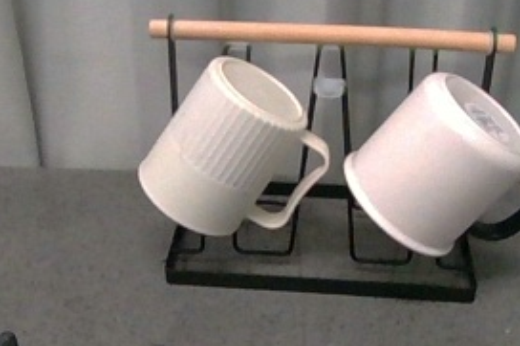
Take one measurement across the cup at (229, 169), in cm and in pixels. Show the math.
Actual size ≈ 11.6 cm
Opposite edges: (188, 228), (288, 88)
Size in pixels = sqrt((288 - 188)^2 + (228 - 88)^2) = 172 px
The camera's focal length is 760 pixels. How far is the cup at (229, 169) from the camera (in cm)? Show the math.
Distance from the camera = focal length * actual size / size in pixels = 760 * 11.6 / 172 = 51.3 cm
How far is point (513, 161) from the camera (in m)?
0.459
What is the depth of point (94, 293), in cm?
55.5
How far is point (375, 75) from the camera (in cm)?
58.7
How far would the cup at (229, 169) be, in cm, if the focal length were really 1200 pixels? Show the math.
Distance from the camera = focal length * actual size / size in pixels = 1200 * 11.6 / 172 = 80.9 cm
